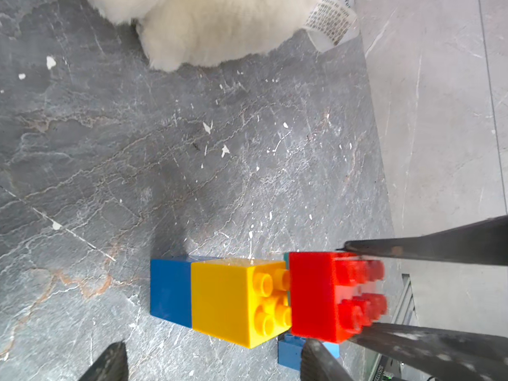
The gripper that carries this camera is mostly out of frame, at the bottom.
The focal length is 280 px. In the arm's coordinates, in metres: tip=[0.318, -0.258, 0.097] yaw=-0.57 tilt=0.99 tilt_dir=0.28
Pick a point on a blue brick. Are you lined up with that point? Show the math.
Blue brick: at (170, 291)
Spot straight below the gripper: (104, 324)
Gap right in the image ≈ 0.028 m
Gap up in the image ≈ 0.016 m
Image right, in the arm's axes = (cos(yaw), sin(yaw)) = (cos(-0.57), sin(-0.57)) = (0.842, -0.540)
Image up, in the arm's axes = (-sin(yaw), cos(yaw)) = (0.540, 0.842)
Move = gap right * image right + gap up * image up = 0.028 * (0.842, -0.540) + 0.016 * (0.540, 0.842) = (0.032, -0.002) m
New position = tip + move = (0.318, -0.258) + (0.032, -0.002) = (0.350, -0.260) m
Distance to move = sqrt(0.032^2 + (-0.002)^2) = 0.032 m
Lined up (within 0.02 m)? 0.032 >= 0.02, so no
